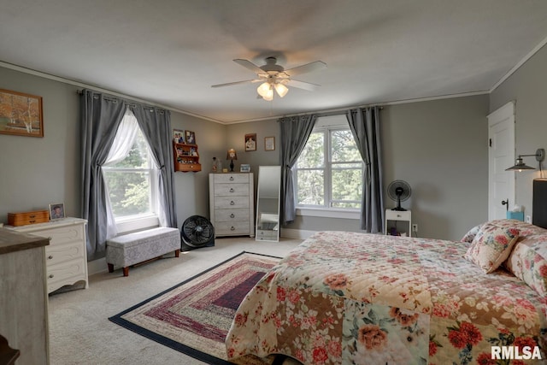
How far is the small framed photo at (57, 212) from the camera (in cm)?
289.5
